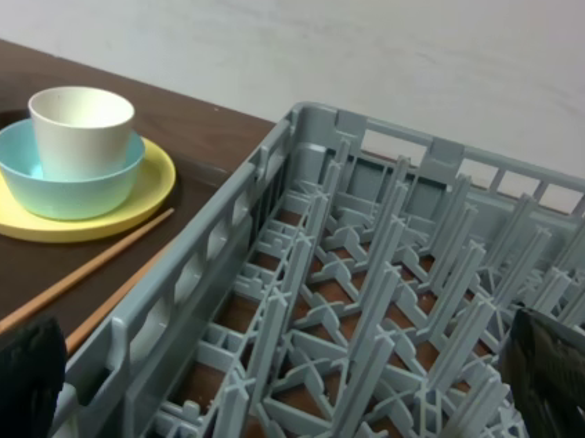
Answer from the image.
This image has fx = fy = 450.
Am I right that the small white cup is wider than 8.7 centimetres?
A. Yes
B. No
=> B
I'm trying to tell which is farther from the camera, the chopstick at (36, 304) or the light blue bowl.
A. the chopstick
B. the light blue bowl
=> B
